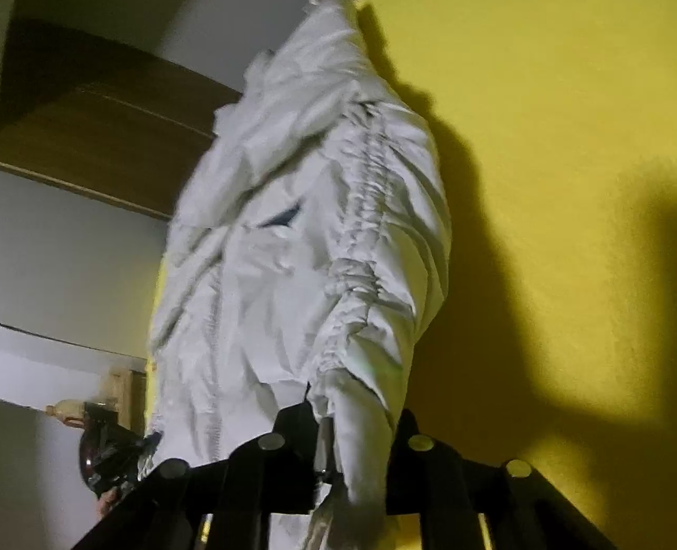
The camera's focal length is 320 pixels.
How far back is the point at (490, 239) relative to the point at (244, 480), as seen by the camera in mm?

81 mm.

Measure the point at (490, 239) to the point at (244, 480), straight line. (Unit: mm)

143 mm.

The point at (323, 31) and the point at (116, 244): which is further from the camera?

The point at (116, 244).

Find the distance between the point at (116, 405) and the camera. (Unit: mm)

861 mm.

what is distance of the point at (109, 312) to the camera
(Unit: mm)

813 mm.

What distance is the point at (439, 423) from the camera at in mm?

138 mm.

